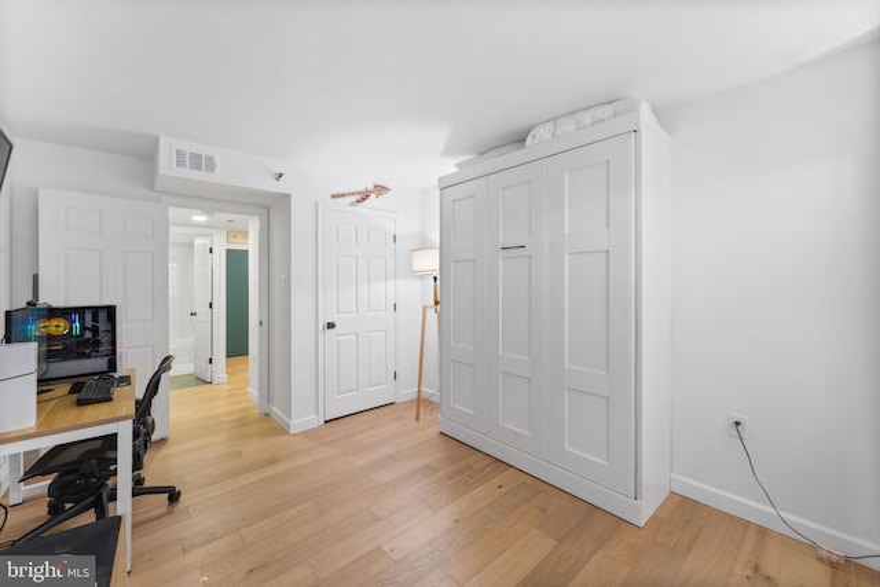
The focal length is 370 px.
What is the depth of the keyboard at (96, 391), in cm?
196.0
